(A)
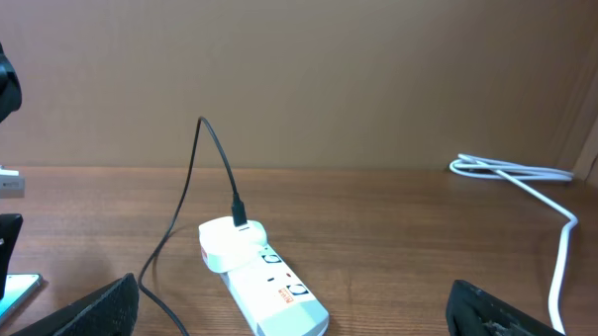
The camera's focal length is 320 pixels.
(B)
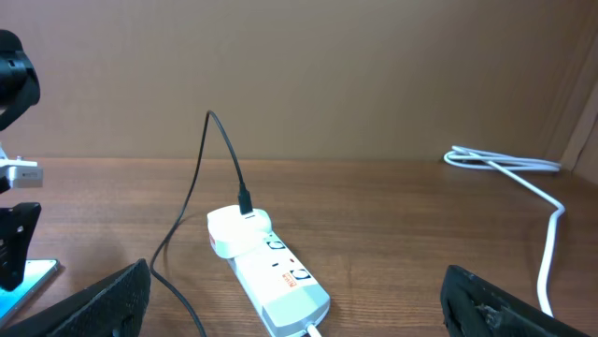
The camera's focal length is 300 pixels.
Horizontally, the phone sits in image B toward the left.
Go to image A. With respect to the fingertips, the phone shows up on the left side of the frame.
